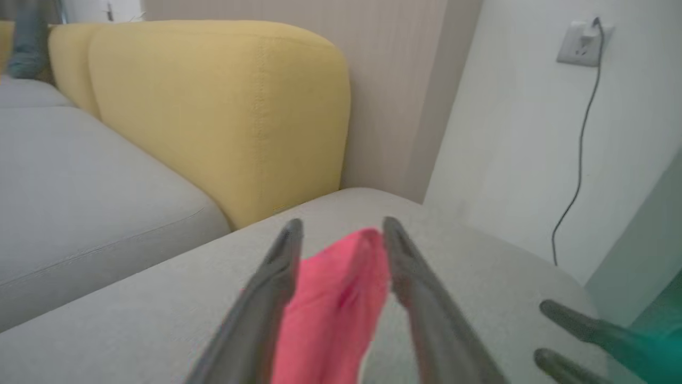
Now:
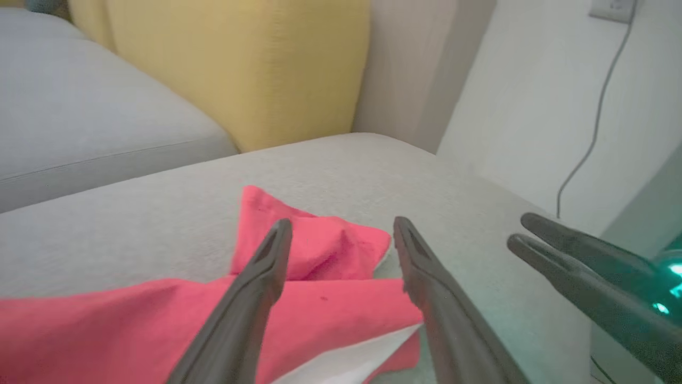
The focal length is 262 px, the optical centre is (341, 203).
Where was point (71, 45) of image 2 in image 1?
[54, 115]
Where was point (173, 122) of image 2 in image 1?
[159, 201]
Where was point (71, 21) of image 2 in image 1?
[55, 85]
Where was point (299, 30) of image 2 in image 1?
[283, 103]
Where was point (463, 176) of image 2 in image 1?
[459, 234]
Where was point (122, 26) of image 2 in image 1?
[106, 93]
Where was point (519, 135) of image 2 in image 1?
[505, 175]
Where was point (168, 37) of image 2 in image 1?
[152, 107]
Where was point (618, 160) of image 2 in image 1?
[605, 194]
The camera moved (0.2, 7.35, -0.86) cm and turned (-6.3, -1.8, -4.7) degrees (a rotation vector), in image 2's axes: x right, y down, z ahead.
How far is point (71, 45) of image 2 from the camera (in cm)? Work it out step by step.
Same point in image 1: (54, 115)
Lens distortion: too large to triangulate
Estimated depth ≈ 84.0 cm
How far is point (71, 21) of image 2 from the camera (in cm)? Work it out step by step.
Same point in image 1: (55, 85)
Lens distortion: too large to triangulate
Estimated depth ≈ 143.7 cm
